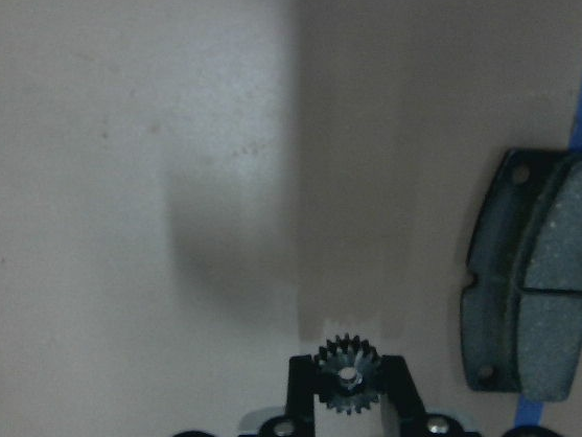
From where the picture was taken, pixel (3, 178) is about 15.5 cm away.
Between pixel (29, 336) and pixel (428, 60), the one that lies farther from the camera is pixel (29, 336).
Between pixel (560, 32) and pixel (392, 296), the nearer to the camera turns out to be pixel (560, 32).
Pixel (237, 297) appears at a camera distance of 16.8 cm.
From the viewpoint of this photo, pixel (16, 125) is 15.0 cm away.
